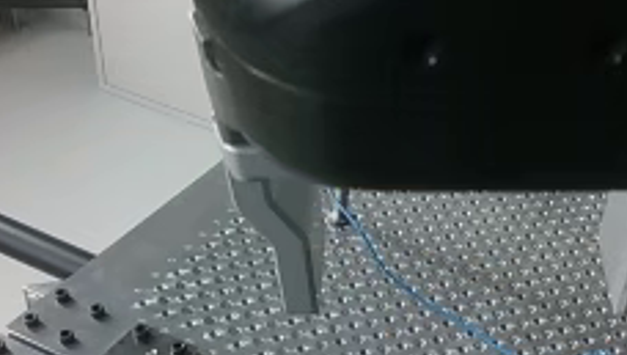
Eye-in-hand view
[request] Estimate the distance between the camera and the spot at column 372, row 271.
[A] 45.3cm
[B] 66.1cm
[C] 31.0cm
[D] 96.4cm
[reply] [B] 66.1cm
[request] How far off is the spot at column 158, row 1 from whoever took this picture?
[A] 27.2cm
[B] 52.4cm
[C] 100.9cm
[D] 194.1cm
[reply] [D] 194.1cm
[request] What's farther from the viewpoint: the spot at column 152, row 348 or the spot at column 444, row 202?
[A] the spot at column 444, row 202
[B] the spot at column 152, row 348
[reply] [A] the spot at column 444, row 202
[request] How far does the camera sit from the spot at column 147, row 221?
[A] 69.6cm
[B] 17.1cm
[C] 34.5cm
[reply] [A] 69.6cm
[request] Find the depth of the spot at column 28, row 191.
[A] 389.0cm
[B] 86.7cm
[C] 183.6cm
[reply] [C] 183.6cm
